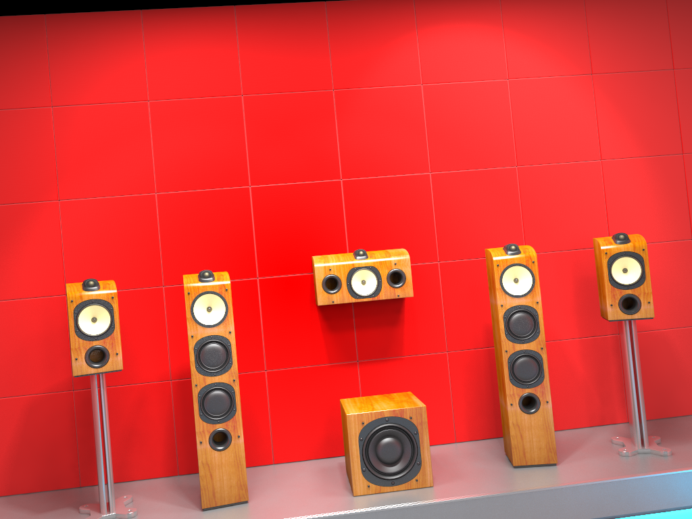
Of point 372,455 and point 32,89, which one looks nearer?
point 372,455

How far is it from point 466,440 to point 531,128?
5.87ft

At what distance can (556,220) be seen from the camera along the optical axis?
3.40 metres

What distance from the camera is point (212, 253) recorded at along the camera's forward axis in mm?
3216

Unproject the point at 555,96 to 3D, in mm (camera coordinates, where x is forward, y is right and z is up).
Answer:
(3428, 1200, 934)

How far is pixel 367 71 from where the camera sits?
333cm

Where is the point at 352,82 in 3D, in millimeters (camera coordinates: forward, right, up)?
(3324, 36, 984)

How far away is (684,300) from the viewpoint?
3.45 meters

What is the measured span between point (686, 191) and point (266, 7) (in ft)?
8.57

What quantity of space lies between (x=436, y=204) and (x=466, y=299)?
0.55 metres

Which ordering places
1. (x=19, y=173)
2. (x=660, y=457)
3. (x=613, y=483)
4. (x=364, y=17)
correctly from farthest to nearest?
(x=364, y=17) > (x=19, y=173) > (x=660, y=457) > (x=613, y=483)

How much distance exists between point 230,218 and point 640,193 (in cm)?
234

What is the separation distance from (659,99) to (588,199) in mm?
736

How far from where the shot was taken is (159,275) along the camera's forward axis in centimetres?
319

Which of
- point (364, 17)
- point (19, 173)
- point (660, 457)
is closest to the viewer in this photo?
point (660, 457)

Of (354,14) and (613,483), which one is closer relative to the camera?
(613,483)

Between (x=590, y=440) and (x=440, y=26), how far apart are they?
94.3 inches

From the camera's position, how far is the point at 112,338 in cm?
264

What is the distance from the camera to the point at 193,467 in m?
3.16

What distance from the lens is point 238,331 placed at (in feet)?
10.5

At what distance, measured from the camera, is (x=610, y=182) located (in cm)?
344

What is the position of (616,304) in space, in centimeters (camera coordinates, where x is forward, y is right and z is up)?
(286, 129, -21)

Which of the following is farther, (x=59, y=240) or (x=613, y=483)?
(x=59, y=240)
